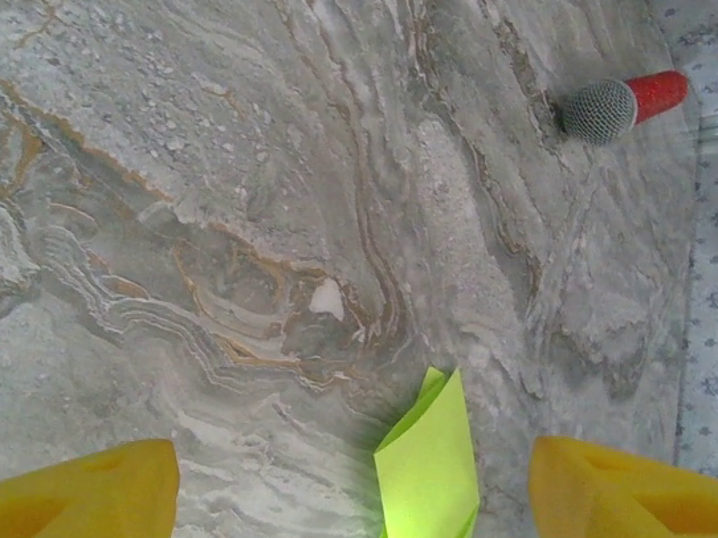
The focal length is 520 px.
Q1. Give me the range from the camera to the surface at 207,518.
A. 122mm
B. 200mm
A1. B. 200mm

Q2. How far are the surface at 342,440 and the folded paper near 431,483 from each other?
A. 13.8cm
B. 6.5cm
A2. B. 6.5cm

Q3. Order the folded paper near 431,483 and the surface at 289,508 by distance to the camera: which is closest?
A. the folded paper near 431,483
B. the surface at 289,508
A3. B. the surface at 289,508

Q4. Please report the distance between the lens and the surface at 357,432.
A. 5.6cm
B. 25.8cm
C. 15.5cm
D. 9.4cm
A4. B. 25.8cm

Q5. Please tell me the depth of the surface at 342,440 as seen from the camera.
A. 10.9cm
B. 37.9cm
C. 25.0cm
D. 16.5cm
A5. C. 25.0cm

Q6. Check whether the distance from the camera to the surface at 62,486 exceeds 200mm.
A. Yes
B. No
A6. B. No

